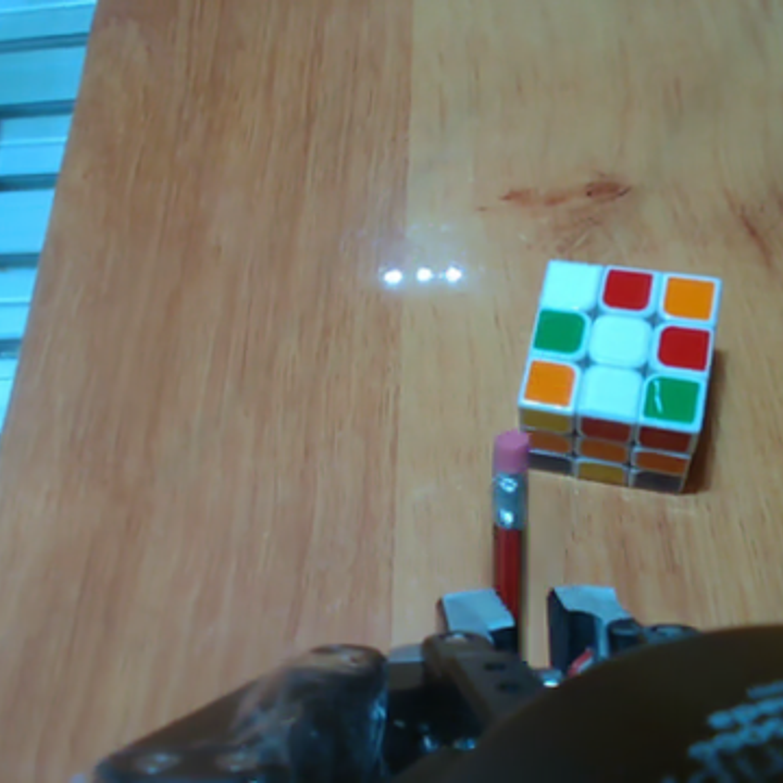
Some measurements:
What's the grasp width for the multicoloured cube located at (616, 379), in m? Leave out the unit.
0.055
